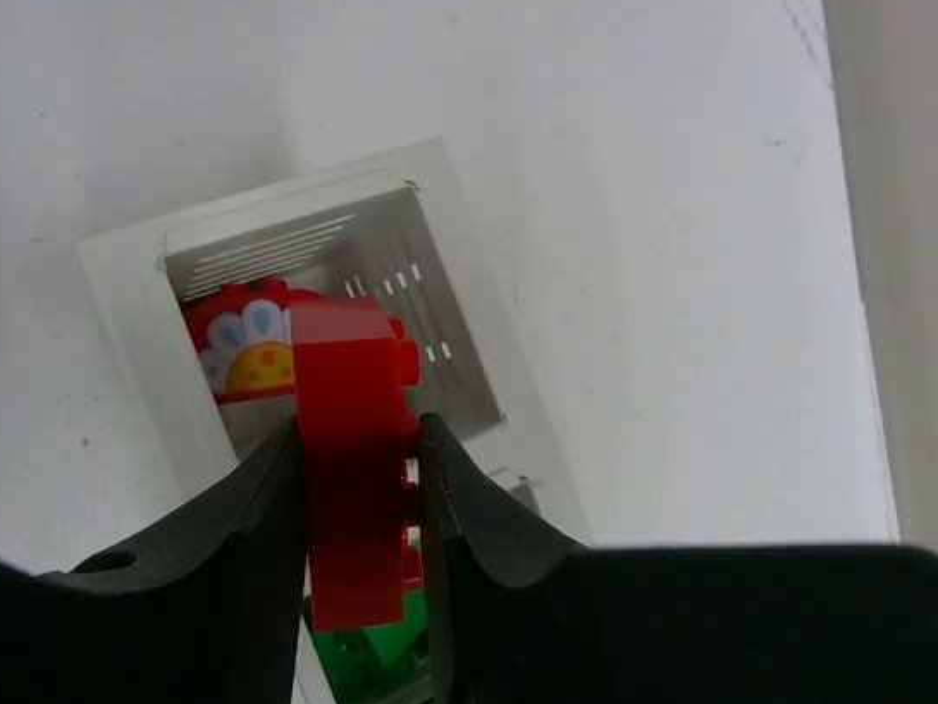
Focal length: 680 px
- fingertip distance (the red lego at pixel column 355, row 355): 33 millimetres.
